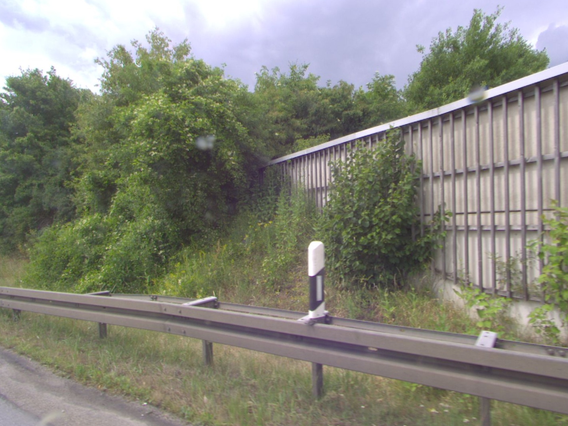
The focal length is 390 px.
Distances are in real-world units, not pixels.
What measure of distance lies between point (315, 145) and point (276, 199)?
167 centimetres

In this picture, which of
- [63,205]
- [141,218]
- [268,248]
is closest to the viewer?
[268,248]

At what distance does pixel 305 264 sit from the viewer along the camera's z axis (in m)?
7.73

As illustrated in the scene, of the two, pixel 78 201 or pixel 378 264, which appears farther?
pixel 78 201

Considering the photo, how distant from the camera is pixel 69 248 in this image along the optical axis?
1148 centimetres

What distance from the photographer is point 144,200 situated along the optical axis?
12179mm

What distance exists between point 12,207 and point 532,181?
68.3 feet

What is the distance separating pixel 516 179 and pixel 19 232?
18683 millimetres

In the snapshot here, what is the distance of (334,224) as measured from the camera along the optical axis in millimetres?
6776

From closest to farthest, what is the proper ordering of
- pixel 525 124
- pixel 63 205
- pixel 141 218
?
pixel 525 124 → pixel 141 218 → pixel 63 205

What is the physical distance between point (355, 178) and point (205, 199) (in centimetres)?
460

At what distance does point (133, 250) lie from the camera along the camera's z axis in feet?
31.1

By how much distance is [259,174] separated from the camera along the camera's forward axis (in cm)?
1179

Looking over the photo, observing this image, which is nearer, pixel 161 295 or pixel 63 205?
pixel 161 295

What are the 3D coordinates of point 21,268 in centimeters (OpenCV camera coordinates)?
(-922, 187, 1424)

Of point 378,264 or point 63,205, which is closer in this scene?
point 378,264

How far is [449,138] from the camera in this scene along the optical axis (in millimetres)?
5615

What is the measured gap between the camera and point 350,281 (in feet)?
19.5

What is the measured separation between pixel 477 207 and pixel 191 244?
743 centimetres

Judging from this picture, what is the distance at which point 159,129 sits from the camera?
9.13 m

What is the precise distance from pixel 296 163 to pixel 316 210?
1593 mm

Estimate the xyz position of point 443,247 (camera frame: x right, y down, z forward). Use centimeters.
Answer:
(231, 48, 558)

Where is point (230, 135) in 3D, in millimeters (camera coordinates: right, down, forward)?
(-1325, -1844, 9919)
